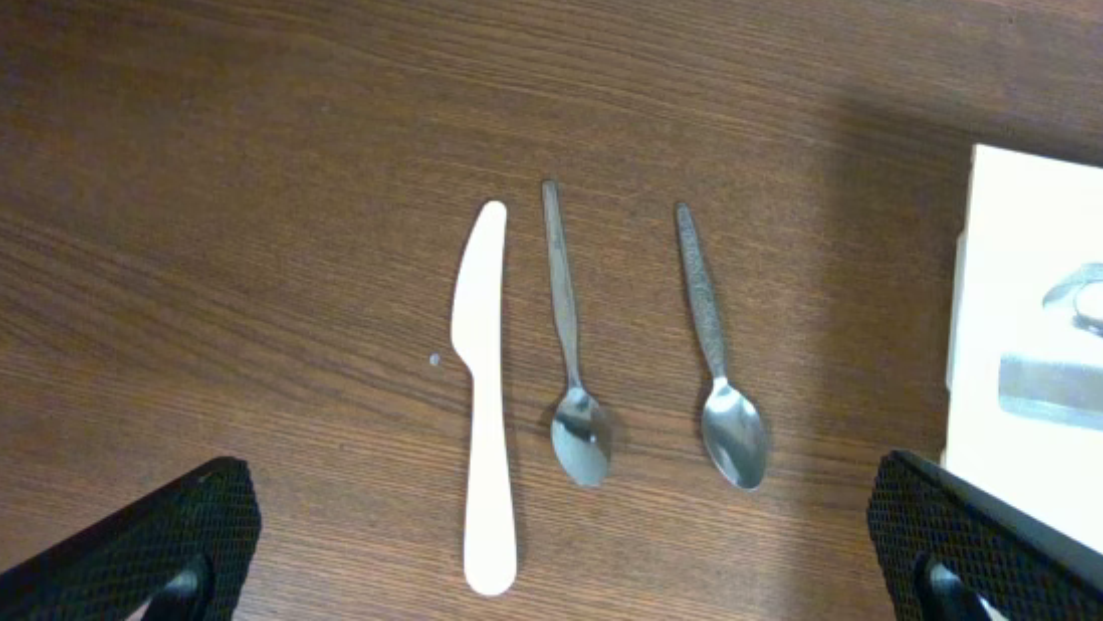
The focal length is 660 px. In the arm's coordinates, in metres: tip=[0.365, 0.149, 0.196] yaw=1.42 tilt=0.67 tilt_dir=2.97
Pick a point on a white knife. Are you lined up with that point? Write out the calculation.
White knife: pixel (475, 316)
Spot straight below the gripper: (556, 431)
Error right in the image ≈ -0.039 m
Error up in the image ≈ 0.052 m
Image right, in the arm's axes = (cos(yaw), sin(yaw)) = (cos(1.42), sin(1.42)) = (0.150, 0.989)
Image up, in the arm's axes = (-sin(yaw), cos(yaw)) = (-0.989, 0.150)
Move = error right * image right + error up * image up = -0.039 * (0.150, 0.989) + 0.052 * (-0.989, 0.150) = (-0.057, -0.031) m
Target = tip + move = (0.365, 0.149) + (-0.057, -0.031) = (0.308, 0.118) m
Distance to move = sqrt((-0.057)^2 + (-0.031)^2) = 0.065 m
Lined up (within 0.02 m)? 0.065 >= 0.02, so no
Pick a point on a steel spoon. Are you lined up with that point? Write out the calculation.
Steel spoon: pixel (734, 431)
Spot straight below the gripper: (556, 431)
Error right in the image ≈ 0.081 m
Error up in the image ≈ 0.001 m
Image right, in the arm's axes = (cos(yaw), sin(yaw)) = (cos(1.42), sin(1.42)) = (0.150, 0.989)
Image up, in the arm's axes = (-sin(yaw), cos(yaw)) = (-0.989, 0.150)
Move = error right * image right + error up * image up = 0.081 * (0.150, 0.989) + 0.001 * (-0.989, 0.150) = (0.011, 0.080) m
Target = tip + move = (0.365, 0.149) + (0.011, 0.080) = (0.376, 0.229) m
Distance to move = sqrt(0.011^2 + 0.080^2) = 0.081 m
Lined up (within 0.02 m)? 0.081 >= 0.02, so no
